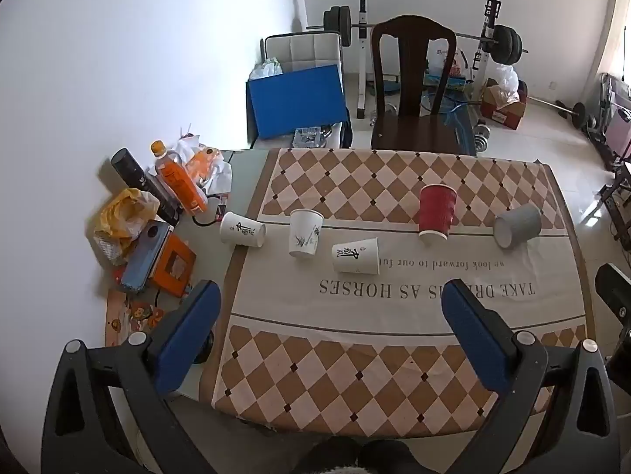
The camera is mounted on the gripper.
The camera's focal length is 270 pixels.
quick one: does the orange bottle move right or left to get to the white paper cup located at <305, 222>?
right
Would moving the red cup located at <438, 199> left or right bring it to the horizontal centre of the image?
left
Does the white paper cup located at <305, 222> measure under 30 mm across?
No
